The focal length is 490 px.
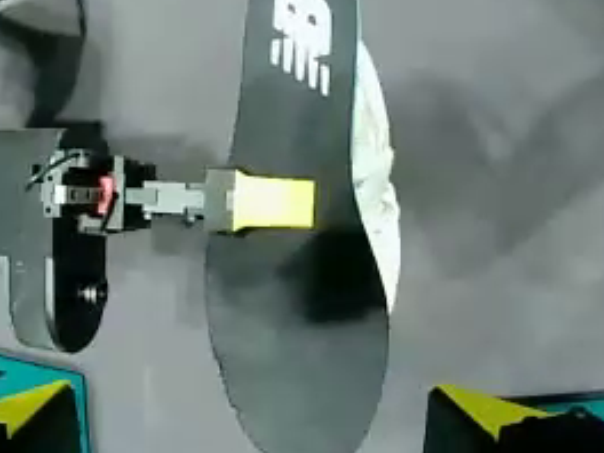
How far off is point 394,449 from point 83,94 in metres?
0.52

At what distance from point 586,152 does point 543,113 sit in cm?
6.9

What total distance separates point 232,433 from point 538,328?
0.35m

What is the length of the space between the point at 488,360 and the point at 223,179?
39.8 cm

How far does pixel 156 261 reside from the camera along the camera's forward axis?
0.48 metres

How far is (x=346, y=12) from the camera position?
228 mm

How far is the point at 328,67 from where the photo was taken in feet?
0.75

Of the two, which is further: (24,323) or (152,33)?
(152,33)

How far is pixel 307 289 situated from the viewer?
22.9cm

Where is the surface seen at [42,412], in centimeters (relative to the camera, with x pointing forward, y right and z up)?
(8.0, -5.0, -3.7)

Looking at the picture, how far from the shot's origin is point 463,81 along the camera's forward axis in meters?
0.47

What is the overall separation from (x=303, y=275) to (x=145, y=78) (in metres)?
0.34

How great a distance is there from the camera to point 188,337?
486mm

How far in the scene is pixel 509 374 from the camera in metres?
0.48

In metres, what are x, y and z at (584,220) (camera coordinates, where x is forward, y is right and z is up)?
(0.474, 0.315, 0.005)

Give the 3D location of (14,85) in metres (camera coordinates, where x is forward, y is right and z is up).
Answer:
(0.474, -0.331, 0.163)

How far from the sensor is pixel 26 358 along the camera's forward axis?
1.602 feet

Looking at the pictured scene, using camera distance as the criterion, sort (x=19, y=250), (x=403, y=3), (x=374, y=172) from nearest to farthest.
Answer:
(x=19, y=250)
(x=374, y=172)
(x=403, y=3)

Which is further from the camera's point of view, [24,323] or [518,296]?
[518,296]

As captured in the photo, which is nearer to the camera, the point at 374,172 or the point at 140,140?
the point at 374,172

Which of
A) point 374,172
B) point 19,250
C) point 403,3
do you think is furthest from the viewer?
point 403,3

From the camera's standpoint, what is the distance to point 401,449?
48.9cm
